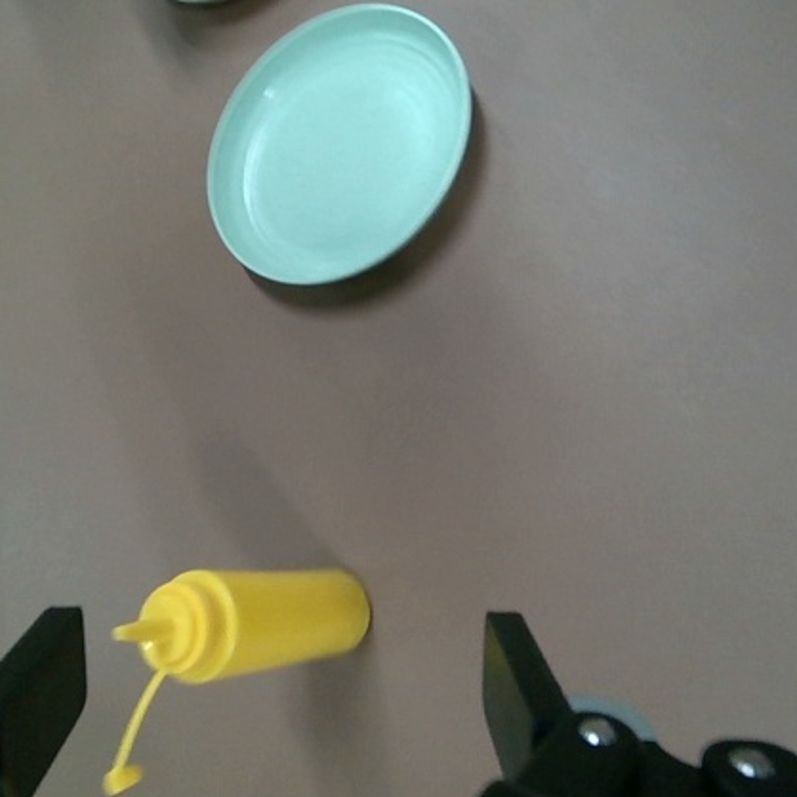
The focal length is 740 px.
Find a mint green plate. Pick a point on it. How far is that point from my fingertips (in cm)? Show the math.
Where the fingertips would meet: at (289, 632), depth ≈ 16.4 cm
Mint green plate: at (344, 130), depth ≈ 50.8 cm
Forward = object depth - fingertip depth = 50.8 - 16.4 = 34.4 cm
Right of the fingertips ≈ 1.5 cm
Down from the fingertips ≈ -22.0 cm
Total distance = √(forward² + right² + down²) = √(34.4² + 1.5² + (-22.0)²) = 40.9 cm
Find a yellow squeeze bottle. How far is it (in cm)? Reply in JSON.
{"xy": [212, 626], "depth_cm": 31.9}
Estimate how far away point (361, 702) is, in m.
0.419
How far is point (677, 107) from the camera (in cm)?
40.3
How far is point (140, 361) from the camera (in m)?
0.566
